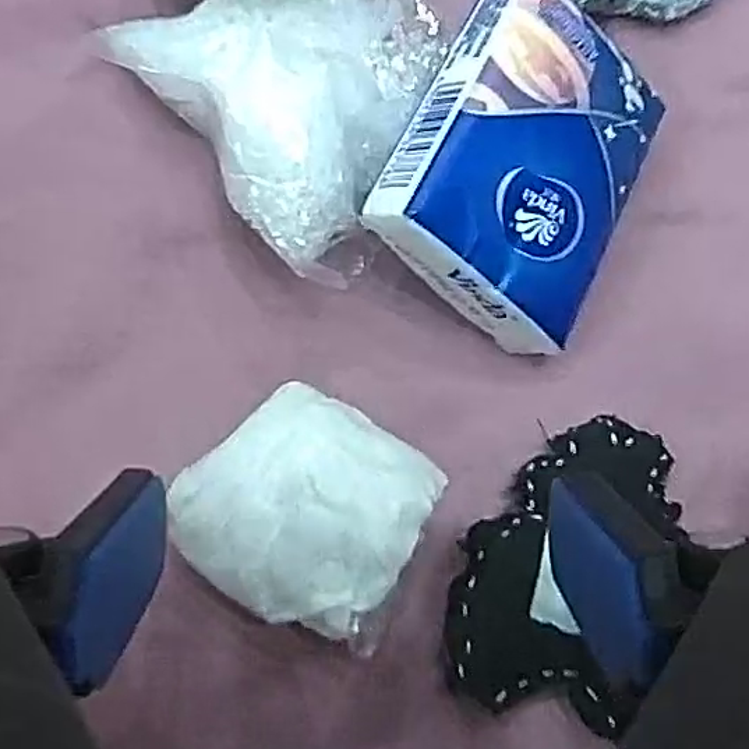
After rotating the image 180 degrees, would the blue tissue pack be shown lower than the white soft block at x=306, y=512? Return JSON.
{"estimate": "yes"}
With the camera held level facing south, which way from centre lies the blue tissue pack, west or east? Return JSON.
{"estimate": "west"}
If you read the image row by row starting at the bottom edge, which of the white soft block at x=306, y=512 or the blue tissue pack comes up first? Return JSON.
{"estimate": "the white soft block"}
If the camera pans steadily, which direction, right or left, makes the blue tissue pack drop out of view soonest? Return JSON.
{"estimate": "left"}
